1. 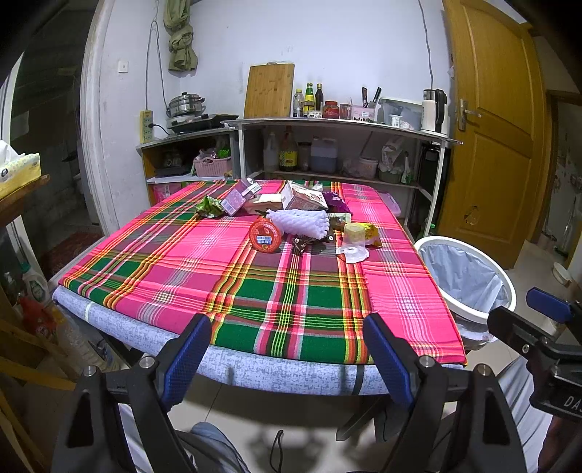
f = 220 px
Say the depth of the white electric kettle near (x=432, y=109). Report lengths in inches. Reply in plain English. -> The depth of the white electric kettle near (x=432, y=109) is 27.7 in.
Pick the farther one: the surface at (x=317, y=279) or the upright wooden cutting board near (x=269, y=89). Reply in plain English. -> In this photo, of the surface at (x=317, y=279) and the upright wooden cutting board near (x=269, y=89), the more distant one is the upright wooden cutting board near (x=269, y=89).
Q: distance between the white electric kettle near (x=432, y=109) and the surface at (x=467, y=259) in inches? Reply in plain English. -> The Euclidean distance from the white electric kettle near (x=432, y=109) to the surface at (x=467, y=259) measures 31.2 in.
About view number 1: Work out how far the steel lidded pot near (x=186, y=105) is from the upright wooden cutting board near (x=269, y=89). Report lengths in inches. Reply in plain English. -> The segment joining the steel lidded pot near (x=186, y=105) and the upright wooden cutting board near (x=269, y=89) has a length of 23.5 in.
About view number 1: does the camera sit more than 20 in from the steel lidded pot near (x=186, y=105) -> Yes.
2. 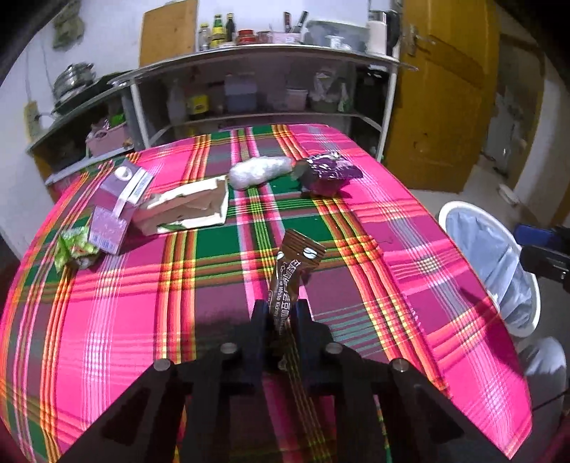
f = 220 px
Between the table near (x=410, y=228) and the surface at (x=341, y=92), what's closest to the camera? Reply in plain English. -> Of the table near (x=410, y=228) and the surface at (x=341, y=92), the one in front from the camera's view is the table near (x=410, y=228).
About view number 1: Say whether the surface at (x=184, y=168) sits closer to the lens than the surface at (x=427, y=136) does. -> No.
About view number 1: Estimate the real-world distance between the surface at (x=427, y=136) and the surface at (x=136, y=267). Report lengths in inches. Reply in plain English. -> The distance from the surface at (x=427, y=136) to the surface at (x=136, y=267) is 45.7 in.
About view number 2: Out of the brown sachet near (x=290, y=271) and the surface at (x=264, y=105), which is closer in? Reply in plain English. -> In the depth comparison of the brown sachet near (x=290, y=271) and the surface at (x=264, y=105), the closer one is the brown sachet near (x=290, y=271).
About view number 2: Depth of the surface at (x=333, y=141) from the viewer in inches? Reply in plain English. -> The distance between the camera and the surface at (x=333, y=141) comes out to 13.2 in.
